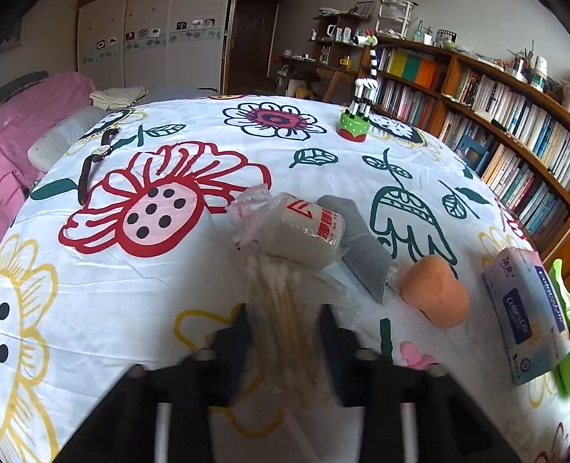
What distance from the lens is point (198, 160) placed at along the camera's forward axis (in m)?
0.223

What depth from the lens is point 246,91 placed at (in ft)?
10.488

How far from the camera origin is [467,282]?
0.166 metres

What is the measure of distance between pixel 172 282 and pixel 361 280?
12.0 cm

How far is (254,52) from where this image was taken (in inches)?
146.72

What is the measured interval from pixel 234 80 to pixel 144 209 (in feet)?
14.275

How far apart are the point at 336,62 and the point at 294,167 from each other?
87.41 inches

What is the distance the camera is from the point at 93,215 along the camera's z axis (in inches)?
6.21

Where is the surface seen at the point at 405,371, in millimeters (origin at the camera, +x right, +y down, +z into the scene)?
(43, 49, 65)

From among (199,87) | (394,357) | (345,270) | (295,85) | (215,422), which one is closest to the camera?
(215,422)

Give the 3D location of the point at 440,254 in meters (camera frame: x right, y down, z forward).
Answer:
(0.143, 0.019, 0.182)

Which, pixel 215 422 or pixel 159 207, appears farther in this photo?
pixel 159 207

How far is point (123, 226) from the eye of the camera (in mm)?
154

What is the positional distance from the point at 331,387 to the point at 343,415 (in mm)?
18

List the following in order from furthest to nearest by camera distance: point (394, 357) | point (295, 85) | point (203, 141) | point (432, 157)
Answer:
1. point (295, 85)
2. point (432, 157)
3. point (203, 141)
4. point (394, 357)

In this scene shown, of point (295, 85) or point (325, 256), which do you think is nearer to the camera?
point (325, 256)

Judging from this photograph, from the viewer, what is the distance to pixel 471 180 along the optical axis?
340mm

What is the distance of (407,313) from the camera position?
0.454ft

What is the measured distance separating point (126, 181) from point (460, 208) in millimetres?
393

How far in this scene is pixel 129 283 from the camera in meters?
0.125

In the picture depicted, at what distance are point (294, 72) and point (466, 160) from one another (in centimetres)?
221.5

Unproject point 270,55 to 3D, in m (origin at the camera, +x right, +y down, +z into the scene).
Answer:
(-0.307, -3.639, 3.873)

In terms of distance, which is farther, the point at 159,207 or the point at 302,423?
the point at 159,207
